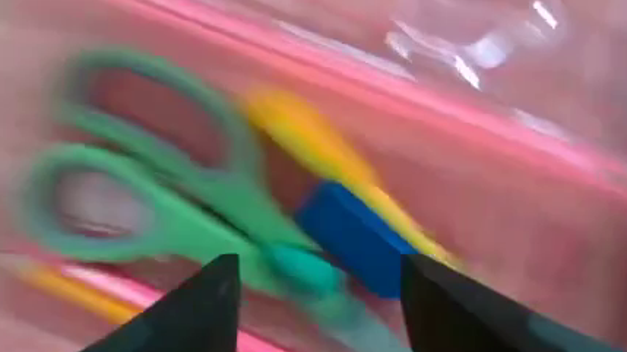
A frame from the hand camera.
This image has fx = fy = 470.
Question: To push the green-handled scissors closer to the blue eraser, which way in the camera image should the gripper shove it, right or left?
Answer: right

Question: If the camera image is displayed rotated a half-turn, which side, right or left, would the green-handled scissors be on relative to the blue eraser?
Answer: right

